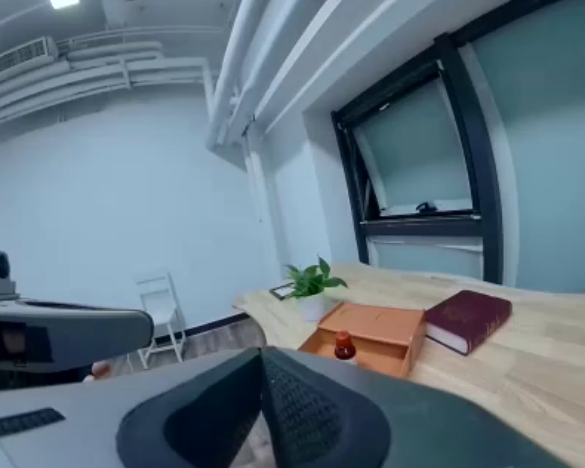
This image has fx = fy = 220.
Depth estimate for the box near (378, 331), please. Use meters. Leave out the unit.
0.494
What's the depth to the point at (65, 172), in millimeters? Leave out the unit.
1555
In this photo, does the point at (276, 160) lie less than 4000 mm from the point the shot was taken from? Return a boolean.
true
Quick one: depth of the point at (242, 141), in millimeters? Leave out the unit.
2099
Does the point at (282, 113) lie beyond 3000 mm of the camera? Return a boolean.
false
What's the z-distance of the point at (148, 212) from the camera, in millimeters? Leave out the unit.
1953
